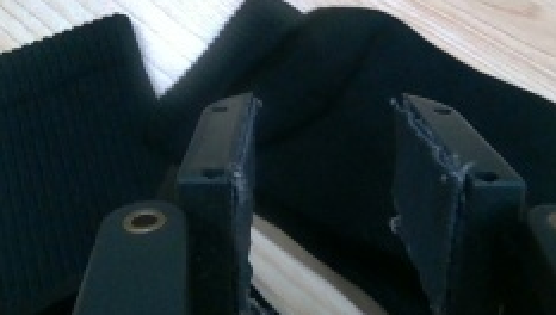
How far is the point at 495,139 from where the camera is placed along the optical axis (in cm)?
17.1

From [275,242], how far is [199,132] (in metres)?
0.078

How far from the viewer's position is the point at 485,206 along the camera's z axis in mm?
74

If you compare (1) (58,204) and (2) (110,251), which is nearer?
(2) (110,251)

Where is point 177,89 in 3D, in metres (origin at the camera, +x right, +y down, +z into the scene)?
(-0.034, -0.023, 0.173)

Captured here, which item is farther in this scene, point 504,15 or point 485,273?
point 504,15

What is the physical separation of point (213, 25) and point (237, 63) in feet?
0.075

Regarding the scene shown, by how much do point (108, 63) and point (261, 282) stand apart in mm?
88

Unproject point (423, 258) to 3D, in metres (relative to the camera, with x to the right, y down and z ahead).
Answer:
(0.025, 0.017, 0.090)

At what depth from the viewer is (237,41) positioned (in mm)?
182

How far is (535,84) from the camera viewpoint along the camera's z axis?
0.190 meters

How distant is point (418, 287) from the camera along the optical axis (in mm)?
153

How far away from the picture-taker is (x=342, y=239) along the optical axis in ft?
0.514

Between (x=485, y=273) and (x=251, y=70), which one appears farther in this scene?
(x=251, y=70)

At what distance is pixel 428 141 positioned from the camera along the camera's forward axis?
0.088m

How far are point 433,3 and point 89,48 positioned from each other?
0.130m

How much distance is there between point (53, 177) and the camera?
0.527 ft

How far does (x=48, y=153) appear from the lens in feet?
0.535

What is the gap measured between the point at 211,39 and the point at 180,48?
1.2 centimetres

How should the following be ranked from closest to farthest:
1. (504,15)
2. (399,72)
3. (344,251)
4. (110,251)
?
(110,251) < (344,251) < (399,72) < (504,15)

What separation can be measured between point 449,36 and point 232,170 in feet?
0.480

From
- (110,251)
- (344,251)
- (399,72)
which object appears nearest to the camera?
(110,251)

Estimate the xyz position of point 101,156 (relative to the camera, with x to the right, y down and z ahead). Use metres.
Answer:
(-0.056, -0.001, 0.164)
